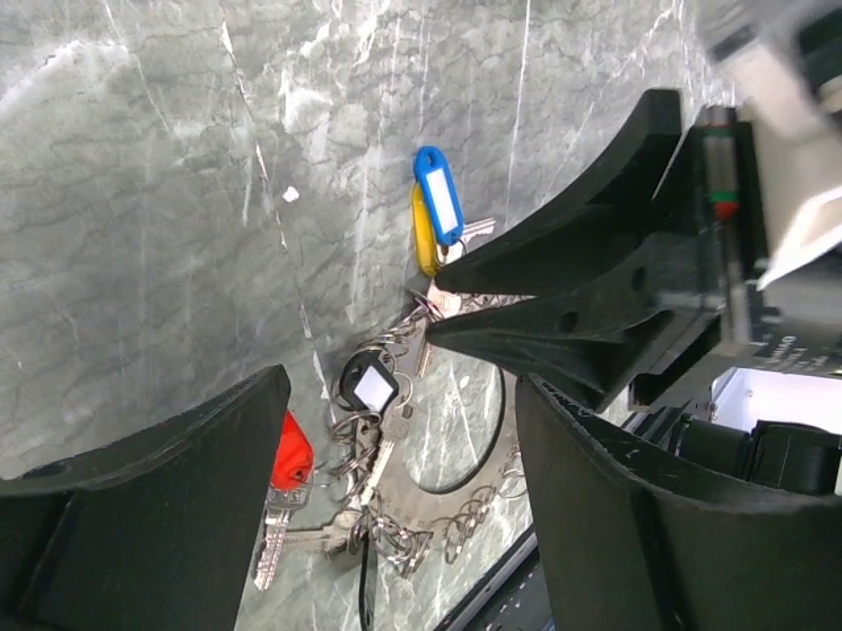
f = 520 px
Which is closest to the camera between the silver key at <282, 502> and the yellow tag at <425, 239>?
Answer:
The silver key
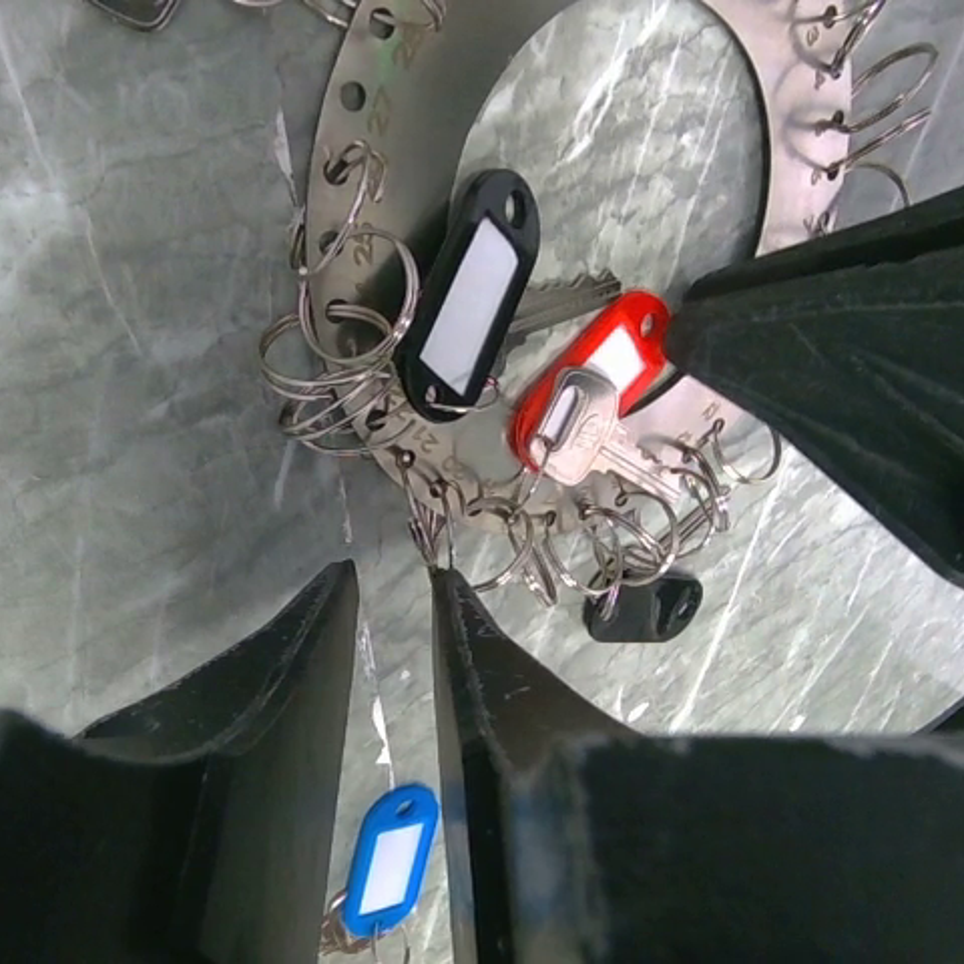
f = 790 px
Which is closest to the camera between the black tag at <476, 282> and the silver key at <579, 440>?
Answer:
The black tag
